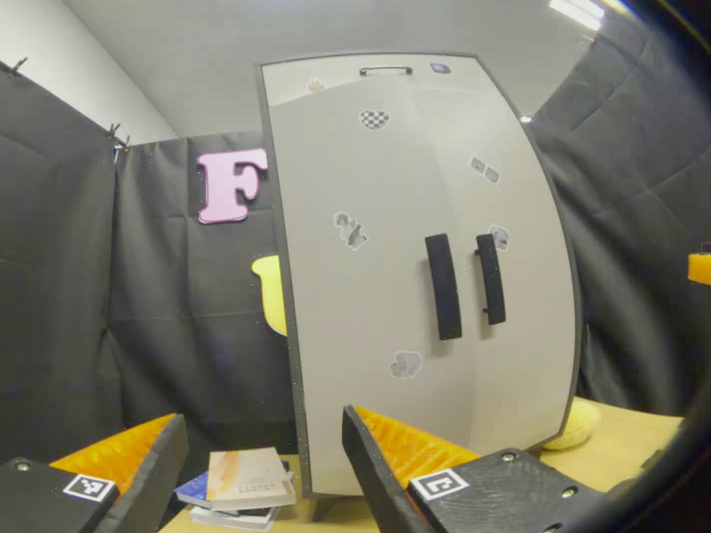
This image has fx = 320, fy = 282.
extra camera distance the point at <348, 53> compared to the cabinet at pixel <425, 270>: 10.9 cm
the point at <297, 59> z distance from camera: 57.2 cm
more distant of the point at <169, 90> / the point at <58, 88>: the point at <169, 90>
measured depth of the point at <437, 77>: 58.0 cm
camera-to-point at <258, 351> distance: 94.7 cm
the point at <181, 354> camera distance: 88.0 cm
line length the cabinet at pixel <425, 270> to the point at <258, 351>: 69.3 cm
